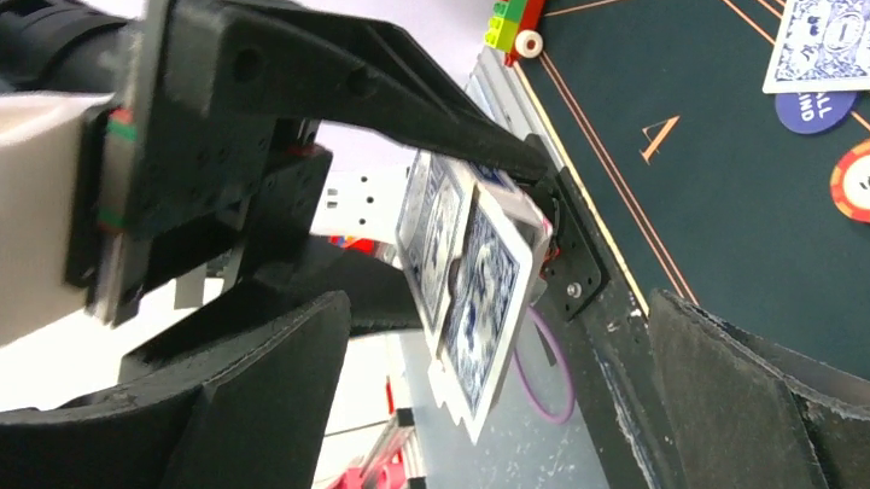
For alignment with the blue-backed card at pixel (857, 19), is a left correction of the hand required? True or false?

false

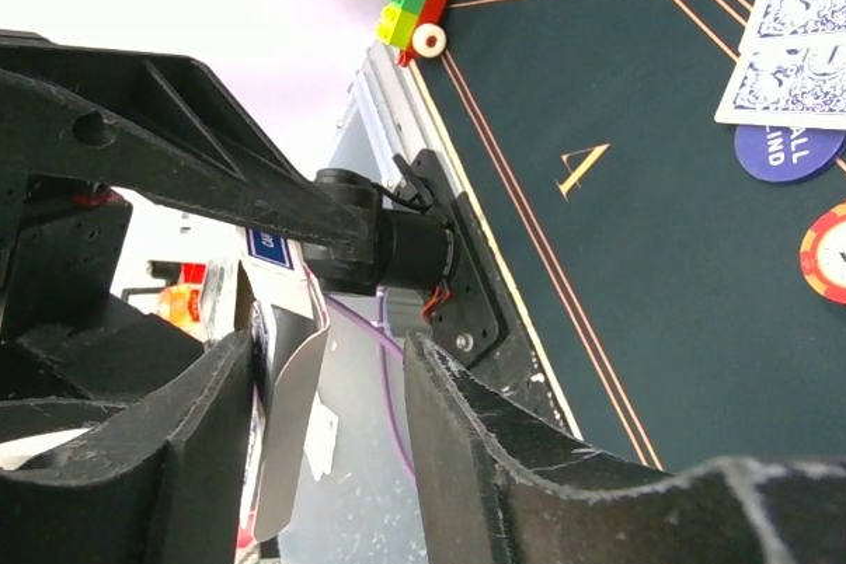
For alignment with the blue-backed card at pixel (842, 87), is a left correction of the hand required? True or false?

false

